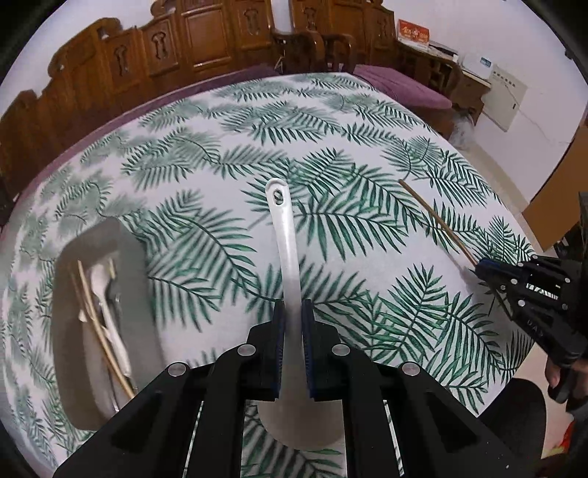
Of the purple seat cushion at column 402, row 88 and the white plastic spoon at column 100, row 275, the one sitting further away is the purple seat cushion.
